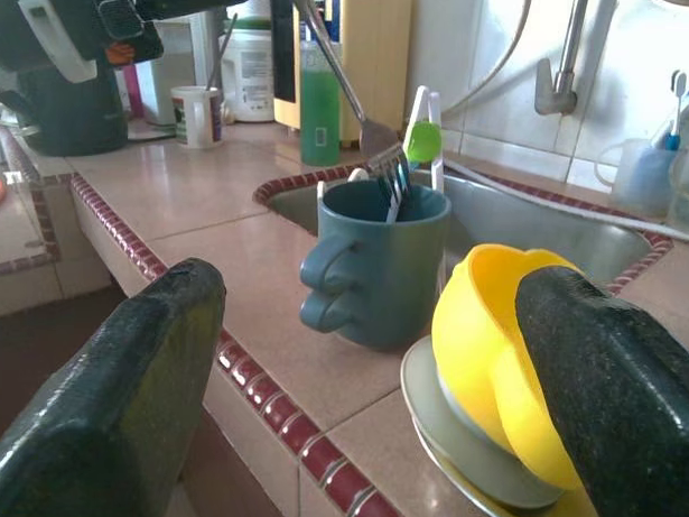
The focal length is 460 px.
> Are the camera and the spot at pixel (1, 288) separated by more than 1 m? Write 1 for yes and 0 for no.
0
> I'm checking: the spot at pixel (342, 366) further than 0.47 m from the camera? Write 1 for yes and 0 for no.
0
> Is the spot at pixel (114, 241) less than 0.3 m from the camera? Write 1 for yes and 0 for no.
0
> Work out how far the spot at pixel (389, 514) is from the camera's viewpoint. Answer in a sentence.
The picture puts the spot at pixel (389, 514) at a depth of 0.196 m.
